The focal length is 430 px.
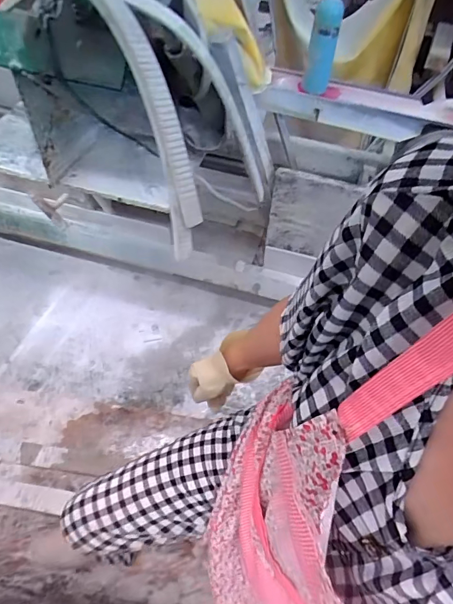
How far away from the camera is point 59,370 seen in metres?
1.73

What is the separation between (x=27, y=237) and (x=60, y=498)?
70.16 inches

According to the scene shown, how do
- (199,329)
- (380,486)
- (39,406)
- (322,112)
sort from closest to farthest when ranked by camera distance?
(380,486), (322,112), (39,406), (199,329)

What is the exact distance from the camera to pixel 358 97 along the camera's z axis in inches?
47.01

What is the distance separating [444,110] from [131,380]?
1.42 meters

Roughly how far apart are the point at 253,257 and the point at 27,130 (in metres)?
1.20

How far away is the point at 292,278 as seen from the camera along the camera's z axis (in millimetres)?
1818

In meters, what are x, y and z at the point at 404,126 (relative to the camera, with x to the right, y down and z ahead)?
(0.475, -0.469, 1.130)

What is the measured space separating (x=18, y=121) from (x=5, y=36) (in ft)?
1.87

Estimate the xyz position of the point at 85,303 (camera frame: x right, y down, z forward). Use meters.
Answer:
(-0.685, 0.007, 2.093)

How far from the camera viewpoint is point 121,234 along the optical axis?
208.0 cm

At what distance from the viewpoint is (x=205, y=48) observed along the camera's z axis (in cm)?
78.5

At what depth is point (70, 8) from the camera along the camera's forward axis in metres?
0.72

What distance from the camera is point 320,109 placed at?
118.4 cm

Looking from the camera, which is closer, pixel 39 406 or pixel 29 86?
pixel 29 86

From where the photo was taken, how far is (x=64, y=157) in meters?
1.07

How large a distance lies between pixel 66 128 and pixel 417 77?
134.2cm

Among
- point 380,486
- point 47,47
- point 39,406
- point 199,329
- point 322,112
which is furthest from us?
point 199,329

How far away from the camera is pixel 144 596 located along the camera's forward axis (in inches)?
37.19

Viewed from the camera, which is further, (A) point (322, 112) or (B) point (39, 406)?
(B) point (39, 406)

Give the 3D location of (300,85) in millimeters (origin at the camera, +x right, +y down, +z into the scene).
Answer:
(211, -613, 1207)

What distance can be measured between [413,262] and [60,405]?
1.29 meters

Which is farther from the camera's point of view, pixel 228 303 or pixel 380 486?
pixel 228 303
